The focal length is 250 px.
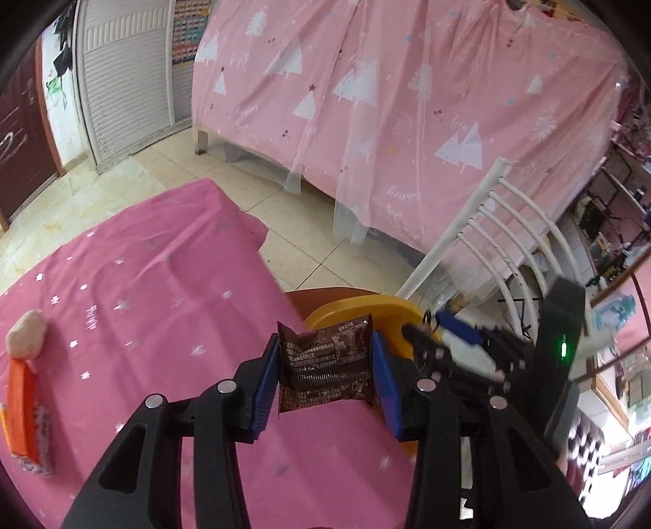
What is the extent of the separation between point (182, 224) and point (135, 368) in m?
0.141

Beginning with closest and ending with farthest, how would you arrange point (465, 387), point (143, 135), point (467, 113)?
1. point (465, 387)
2. point (467, 113)
3. point (143, 135)

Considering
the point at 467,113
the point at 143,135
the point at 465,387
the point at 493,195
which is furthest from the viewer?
the point at 143,135

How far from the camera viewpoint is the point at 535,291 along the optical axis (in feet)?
4.672

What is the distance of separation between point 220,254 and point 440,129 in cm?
100.5

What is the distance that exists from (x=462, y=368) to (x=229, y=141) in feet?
4.954

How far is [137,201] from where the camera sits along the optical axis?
1136 mm

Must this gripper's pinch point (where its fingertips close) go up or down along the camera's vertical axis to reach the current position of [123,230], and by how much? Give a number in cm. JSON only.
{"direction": "up", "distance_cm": 8.3}

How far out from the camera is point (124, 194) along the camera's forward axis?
1.144m

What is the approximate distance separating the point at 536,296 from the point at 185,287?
6.830 ft

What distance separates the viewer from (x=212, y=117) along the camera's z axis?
116.4 centimetres

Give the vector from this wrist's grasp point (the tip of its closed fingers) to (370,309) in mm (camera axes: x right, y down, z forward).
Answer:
(62, 11, 219)

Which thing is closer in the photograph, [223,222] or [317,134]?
[223,222]

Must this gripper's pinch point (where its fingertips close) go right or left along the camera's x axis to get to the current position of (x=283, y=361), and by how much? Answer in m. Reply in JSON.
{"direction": "left", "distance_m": 0.020}

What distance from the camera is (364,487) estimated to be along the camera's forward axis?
124 millimetres

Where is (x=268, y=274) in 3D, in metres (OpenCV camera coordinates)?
(-0.049, -0.002, 0.205)

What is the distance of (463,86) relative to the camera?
0.640 m

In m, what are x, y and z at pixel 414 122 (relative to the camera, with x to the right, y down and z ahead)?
(0.341, -0.602, 0.789)

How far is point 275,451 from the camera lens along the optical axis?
0.130 meters

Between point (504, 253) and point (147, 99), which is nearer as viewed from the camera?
point (504, 253)

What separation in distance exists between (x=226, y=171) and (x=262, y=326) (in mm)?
1546

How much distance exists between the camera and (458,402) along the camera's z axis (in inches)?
2.46

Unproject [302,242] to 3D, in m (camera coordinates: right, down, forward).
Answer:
(-0.117, -0.170, 1.212)

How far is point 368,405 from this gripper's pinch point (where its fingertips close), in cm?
7.6

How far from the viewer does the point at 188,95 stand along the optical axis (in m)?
1.459

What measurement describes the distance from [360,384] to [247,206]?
132.0 centimetres

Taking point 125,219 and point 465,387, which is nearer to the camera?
point 465,387
